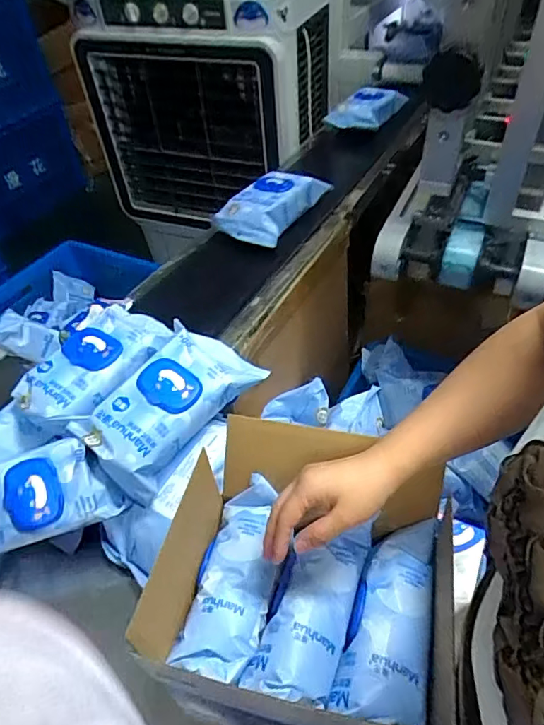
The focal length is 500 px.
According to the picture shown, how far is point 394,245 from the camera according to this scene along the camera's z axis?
815 mm

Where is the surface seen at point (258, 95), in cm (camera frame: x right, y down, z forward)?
(-3.7, -71.8, 135.9)

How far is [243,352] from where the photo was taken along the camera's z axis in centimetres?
79.7

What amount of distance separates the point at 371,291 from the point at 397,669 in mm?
1016

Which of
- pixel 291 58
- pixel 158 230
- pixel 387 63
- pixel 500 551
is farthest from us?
pixel 158 230

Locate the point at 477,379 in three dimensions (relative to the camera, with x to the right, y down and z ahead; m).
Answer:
(0.181, 0.015, 0.443)

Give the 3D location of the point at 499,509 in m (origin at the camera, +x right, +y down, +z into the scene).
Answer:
(0.130, 0.084, 0.288)

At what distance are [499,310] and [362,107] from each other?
627 millimetres

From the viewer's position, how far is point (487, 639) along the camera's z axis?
0.348 meters

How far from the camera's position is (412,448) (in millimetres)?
449

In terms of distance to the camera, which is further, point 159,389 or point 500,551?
point 159,389

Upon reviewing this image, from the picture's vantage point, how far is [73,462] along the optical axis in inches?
23.89

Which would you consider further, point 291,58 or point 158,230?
point 158,230

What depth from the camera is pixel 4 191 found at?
247.5 cm

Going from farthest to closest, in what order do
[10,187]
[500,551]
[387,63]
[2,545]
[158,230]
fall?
[10,187] > [158,230] > [387,63] > [2,545] > [500,551]

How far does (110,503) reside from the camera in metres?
0.614

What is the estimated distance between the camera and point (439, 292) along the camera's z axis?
1266mm

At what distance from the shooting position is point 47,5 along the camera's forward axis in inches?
81.84

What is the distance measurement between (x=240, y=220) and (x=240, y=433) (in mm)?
534

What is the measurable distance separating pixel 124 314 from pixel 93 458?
25.4cm

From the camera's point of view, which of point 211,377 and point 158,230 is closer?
point 211,377

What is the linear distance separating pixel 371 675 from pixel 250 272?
2.164ft

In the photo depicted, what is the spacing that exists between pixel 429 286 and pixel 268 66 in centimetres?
71.2
